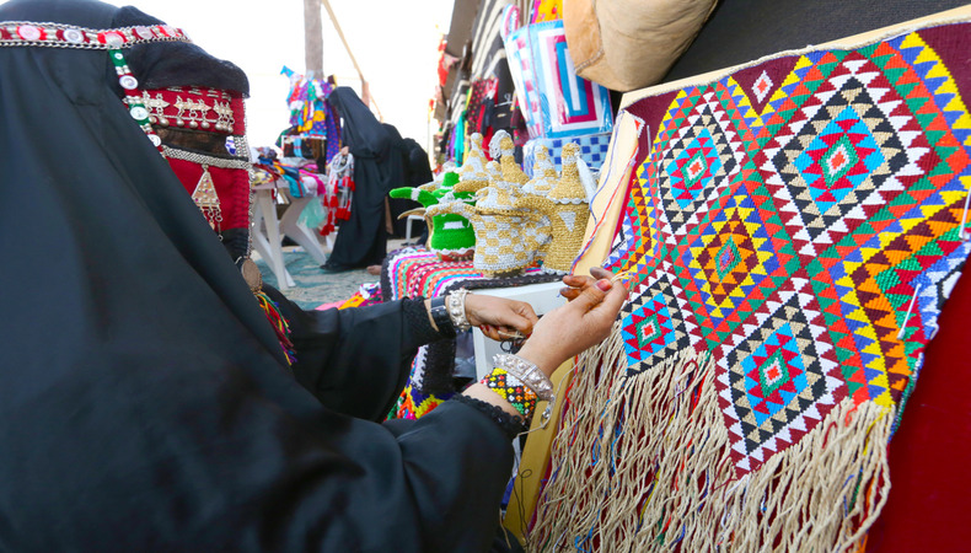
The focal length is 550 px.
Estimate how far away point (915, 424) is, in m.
0.518
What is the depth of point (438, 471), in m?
0.522
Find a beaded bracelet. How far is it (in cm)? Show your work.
Pixel: (526, 375)
Edges: (497, 354), (554, 396)
Apparent span = √((554 − 497)² + (396 − 354)²) = 71 px
Actual span ≈ 7.5 cm
Depth = focal length × actual span / apparent span = 550 × 7.5 / 71 = 58.1 cm
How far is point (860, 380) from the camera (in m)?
0.533
